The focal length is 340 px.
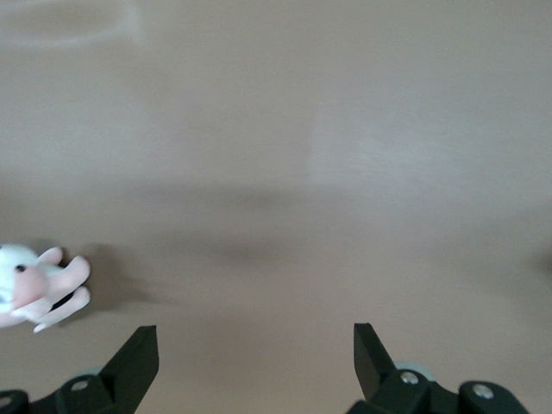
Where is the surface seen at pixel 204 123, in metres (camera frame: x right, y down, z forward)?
(-0.115, -0.133, 0.525)

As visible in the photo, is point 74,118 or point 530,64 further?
point 74,118

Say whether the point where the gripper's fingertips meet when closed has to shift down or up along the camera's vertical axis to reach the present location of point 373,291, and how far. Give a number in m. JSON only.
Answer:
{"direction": "down", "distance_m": 0.068}

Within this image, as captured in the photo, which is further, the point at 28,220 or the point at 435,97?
the point at 28,220

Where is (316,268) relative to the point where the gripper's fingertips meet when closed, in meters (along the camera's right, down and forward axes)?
(0.072, 0.035, 0.359)

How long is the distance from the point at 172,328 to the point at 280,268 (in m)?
0.22

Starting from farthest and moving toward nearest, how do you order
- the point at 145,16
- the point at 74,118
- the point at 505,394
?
the point at 74,118, the point at 145,16, the point at 505,394

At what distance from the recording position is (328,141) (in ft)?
1.65

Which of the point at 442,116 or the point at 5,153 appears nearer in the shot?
the point at 442,116

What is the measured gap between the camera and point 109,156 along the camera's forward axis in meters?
0.55

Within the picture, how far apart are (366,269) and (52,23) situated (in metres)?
0.65

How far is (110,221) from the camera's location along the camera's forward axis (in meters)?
0.56

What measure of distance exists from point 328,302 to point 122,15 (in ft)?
1.84

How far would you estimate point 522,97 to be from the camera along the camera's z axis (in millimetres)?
458

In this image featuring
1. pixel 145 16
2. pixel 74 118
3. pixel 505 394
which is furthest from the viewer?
pixel 74 118

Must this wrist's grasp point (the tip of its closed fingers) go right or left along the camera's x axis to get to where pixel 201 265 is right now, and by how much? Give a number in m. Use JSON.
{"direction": "left", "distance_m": 0.115}

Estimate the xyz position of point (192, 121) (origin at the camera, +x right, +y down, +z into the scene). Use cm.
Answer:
(-13.5, -13.8, 52.7)

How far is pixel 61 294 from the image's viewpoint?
1.719ft

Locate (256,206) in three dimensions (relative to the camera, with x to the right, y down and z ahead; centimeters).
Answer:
(-3.4, -0.3, 52.6)

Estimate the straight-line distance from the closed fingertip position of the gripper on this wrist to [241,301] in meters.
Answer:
0.40

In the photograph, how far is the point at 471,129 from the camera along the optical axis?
0.47 metres

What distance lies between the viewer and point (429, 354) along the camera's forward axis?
511mm

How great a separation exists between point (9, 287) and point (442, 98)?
2.125 feet

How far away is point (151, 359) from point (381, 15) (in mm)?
517

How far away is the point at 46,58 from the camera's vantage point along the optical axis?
552mm

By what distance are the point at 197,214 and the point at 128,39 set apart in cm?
30.1

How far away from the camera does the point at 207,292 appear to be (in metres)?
0.55
